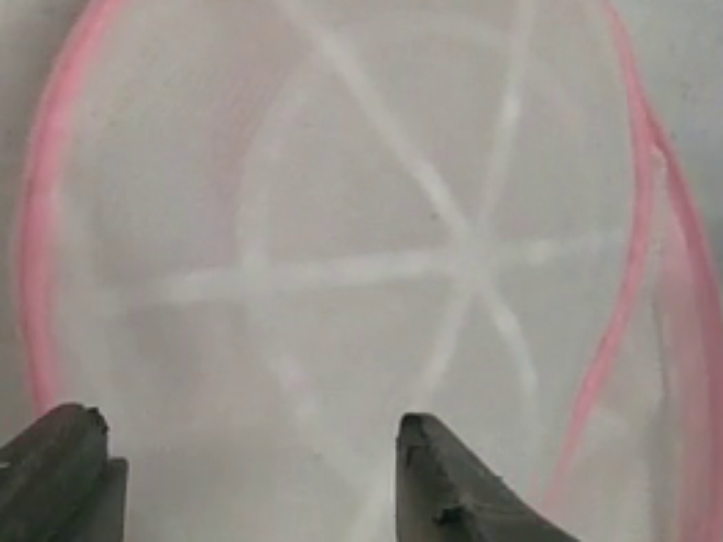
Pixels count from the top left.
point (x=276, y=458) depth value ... 0.229 m
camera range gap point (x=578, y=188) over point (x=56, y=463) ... 0.166 m
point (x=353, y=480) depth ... 0.240 m
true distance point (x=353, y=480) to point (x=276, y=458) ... 0.020 m
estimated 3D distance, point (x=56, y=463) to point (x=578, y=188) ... 0.189 m
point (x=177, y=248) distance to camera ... 0.217 m
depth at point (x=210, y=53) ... 0.224 m
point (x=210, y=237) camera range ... 0.221 m
